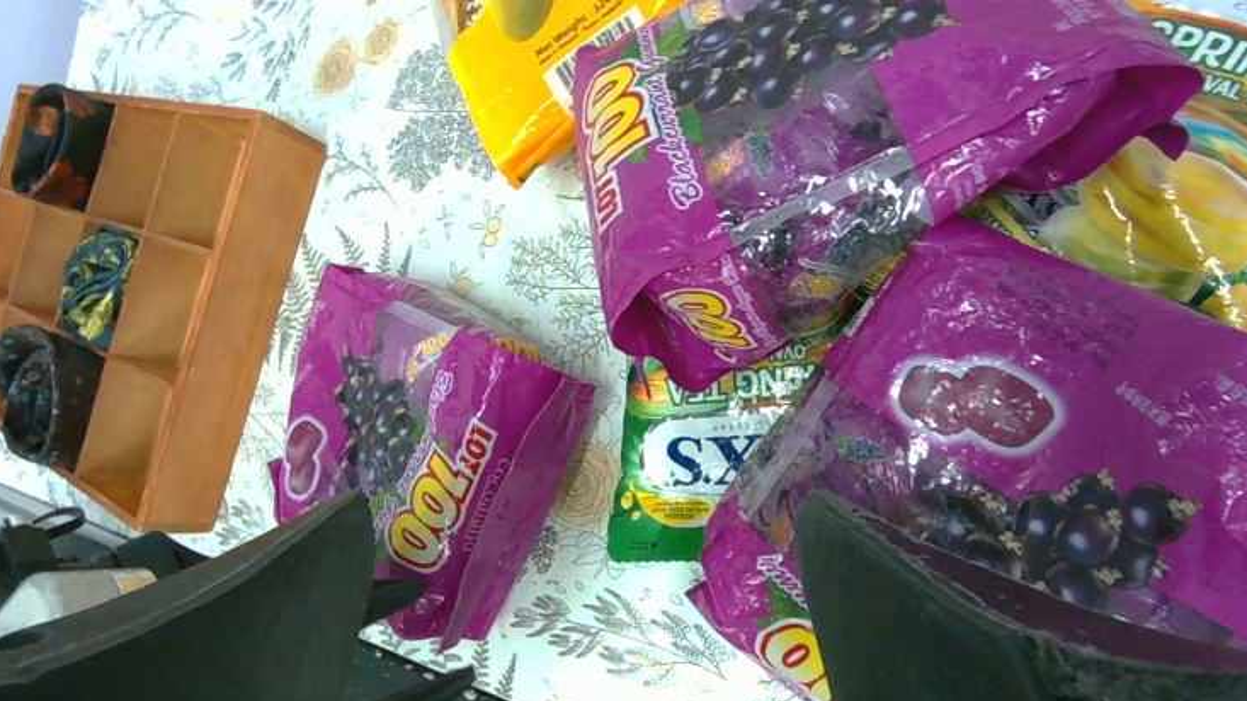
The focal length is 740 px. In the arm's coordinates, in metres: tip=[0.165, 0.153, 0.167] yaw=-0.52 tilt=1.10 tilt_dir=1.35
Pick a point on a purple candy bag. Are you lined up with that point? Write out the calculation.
Purple candy bag: pixel (438, 421)
Going straight down, the gripper lands at: (735, 512)
Offset right in the picture ≈ -0.131 m
Offset up in the picture ≈ 0.040 m
Picture right, in the arm's axes = (cos(yaw), sin(yaw)) = (cos(-0.52), sin(-0.52)) = (0.868, -0.497)
Picture up, in the arm's axes = (-sin(yaw), cos(yaw)) = (0.497, 0.868)
Move = offset right × picture right + offset up × picture up = -0.131 × (0.868, -0.497) + 0.040 × (0.497, 0.868) = (-0.094, 0.100) m
Goal = tip + move = (0.165, 0.153) + (-0.094, 0.100) = (0.071, 0.253) m
Length of the move = √((-0.094)² + 0.100²) = 0.137 m
Lined up (within 0.02 m)? 0.137 ≥ 0.02, so no
